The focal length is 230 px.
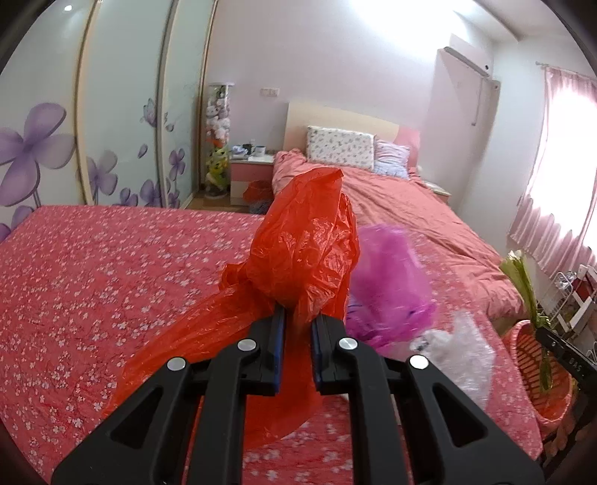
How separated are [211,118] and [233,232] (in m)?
1.969

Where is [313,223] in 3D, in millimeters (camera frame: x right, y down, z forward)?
(8, -10, 115)

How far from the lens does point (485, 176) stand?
2192 mm

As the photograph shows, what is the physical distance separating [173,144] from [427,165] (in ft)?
8.976

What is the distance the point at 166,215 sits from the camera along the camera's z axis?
427 mm

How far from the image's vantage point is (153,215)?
421 mm

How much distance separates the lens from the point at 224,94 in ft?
5.721

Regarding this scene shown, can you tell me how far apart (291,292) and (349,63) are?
253.9 centimetres

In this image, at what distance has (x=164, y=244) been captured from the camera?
346 mm

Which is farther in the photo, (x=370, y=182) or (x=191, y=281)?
(x=370, y=182)

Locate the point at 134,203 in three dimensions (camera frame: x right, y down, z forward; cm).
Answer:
(-102.1, -24.7, 116.3)

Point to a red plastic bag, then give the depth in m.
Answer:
[302,246], 0.107 m

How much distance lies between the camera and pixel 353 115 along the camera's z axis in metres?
2.020

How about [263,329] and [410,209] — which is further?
[410,209]

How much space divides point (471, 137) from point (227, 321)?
3455mm

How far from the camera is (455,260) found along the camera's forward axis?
933 mm

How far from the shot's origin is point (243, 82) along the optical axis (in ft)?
5.985

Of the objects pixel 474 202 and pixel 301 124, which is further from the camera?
pixel 474 202
